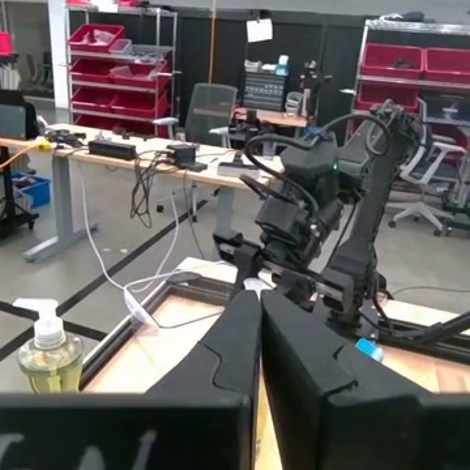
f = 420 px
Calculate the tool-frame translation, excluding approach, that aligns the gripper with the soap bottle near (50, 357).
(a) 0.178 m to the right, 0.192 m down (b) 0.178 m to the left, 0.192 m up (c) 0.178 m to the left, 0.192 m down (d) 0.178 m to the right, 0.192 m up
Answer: (c) 0.178 m to the left, 0.192 m down
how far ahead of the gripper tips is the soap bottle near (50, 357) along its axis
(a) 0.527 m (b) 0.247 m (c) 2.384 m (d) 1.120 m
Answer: (b) 0.247 m
